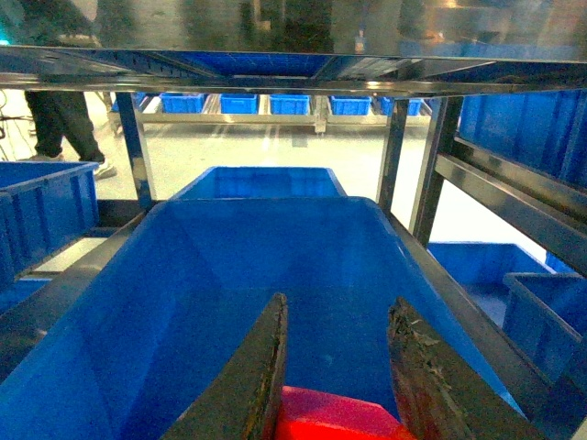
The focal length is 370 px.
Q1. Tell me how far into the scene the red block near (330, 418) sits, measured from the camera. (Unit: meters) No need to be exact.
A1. about 0.07 m

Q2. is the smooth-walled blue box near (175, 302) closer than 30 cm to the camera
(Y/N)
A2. N

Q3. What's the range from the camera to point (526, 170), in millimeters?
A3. about 644 mm

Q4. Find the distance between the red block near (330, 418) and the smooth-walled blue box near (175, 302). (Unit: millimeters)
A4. about 516 mm

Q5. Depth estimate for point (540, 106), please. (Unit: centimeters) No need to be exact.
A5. about 65 cm

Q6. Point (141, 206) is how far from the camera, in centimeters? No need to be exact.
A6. about 100 cm

